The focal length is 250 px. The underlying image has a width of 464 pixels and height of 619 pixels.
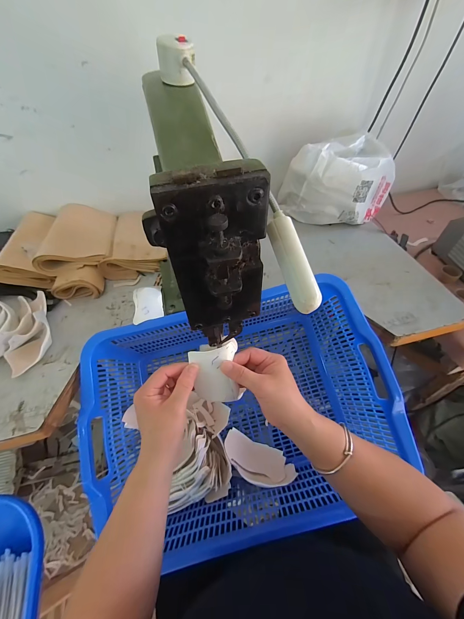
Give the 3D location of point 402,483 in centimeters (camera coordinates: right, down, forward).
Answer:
(19.8, 20.1, 28.6)

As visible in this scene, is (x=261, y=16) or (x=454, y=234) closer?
(x=261, y=16)

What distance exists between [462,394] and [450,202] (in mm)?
621

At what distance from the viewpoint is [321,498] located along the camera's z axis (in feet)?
1.395

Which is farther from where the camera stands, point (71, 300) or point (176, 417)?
point (71, 300)

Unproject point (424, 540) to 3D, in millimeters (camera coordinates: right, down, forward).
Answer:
(196, 235, 252)

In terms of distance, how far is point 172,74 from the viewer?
25.9 cm

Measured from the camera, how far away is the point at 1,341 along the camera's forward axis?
1.441ft

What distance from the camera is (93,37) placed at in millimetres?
480

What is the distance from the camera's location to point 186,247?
17.7 cm

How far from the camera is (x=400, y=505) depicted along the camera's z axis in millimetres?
275

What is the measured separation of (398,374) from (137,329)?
818mm

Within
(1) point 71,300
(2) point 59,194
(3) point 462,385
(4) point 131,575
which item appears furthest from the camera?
(3) point 462,385

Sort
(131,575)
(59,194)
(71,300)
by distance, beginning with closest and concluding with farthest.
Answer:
(131,575) < (71,300) < (59,194)

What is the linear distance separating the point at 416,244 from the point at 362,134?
343 mm

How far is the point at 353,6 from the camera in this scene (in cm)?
51.5

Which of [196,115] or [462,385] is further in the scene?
[462,385]

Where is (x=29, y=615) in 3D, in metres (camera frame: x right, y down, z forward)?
(-0.296, 0.448, 0.363)

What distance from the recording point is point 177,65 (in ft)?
0.824

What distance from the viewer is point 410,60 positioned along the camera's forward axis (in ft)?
1.810

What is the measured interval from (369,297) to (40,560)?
0.753 metres

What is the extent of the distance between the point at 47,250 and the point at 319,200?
656mm

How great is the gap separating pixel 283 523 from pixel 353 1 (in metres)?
1.001
